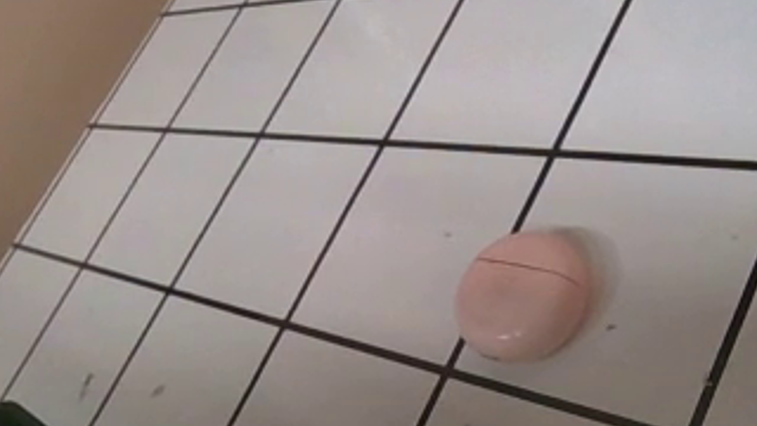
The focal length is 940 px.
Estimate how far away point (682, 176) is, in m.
0.33
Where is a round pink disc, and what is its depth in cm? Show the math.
Location: (521, 297)
Opposite edges: (457, 297), (590, 297)
Size in pixels = 590 - 457 = 133 px
True size: about 4.8 cm
Depth = focal length * true size / size in pixels = 940 * 4.8 / 133 = 33.9 cm
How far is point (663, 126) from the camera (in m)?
0.35
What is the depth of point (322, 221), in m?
0.45
